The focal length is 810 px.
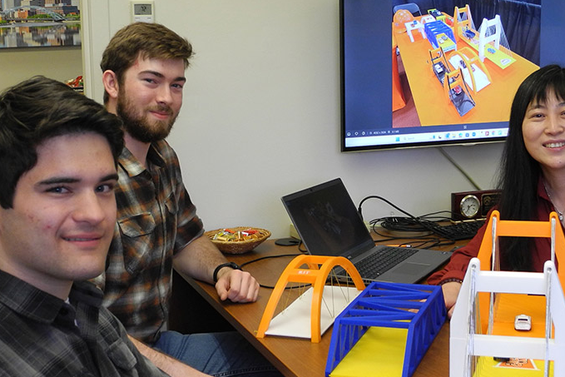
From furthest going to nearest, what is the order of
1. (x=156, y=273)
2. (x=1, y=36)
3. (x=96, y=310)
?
(x=1, y=36) > (x=156, y=273) > (x=96, y=310)

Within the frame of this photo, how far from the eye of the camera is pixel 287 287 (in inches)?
84.4

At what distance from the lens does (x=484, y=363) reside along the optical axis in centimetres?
139

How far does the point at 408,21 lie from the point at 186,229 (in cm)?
106

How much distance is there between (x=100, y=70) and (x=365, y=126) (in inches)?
35.2

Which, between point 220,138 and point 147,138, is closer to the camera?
point 147,138

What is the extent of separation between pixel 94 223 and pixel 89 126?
5.3 inches

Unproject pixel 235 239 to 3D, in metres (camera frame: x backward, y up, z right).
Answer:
(-2.52, -0.16, -0.15)

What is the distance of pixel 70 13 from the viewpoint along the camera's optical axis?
5460 millimetres

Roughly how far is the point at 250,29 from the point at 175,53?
24.1 inches

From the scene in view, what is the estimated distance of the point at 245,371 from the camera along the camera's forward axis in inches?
83.9

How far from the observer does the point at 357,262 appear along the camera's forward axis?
2.34m

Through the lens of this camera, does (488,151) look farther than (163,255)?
Yes

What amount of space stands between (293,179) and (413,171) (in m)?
0.47

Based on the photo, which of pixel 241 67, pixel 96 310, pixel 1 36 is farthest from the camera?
pixel 1 36

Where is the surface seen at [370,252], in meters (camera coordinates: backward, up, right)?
(-2.46, -0.20, 0.27)

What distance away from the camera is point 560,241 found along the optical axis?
149 cm

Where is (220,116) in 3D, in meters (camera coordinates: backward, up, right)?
(-2.70, 0.24, -0.20)

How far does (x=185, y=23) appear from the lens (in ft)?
8.59

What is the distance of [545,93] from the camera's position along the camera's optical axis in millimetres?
1974

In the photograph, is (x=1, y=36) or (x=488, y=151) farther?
(x=1, y=36)

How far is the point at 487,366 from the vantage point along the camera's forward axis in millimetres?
1380

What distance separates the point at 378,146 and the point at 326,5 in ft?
1.69
